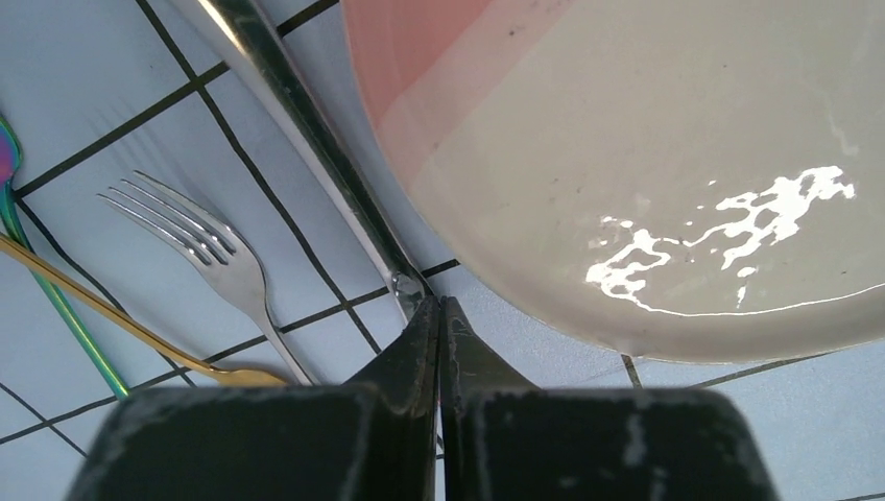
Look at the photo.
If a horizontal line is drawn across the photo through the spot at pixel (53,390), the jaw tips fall above it.
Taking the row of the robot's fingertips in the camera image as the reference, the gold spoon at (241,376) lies below it.
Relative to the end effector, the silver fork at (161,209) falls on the left.
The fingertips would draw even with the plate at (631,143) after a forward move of 1.6 centimeters.
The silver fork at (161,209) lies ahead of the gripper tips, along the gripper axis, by 2.3 centimeters.
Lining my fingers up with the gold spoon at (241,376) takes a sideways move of 7.8 centimeters to the left.
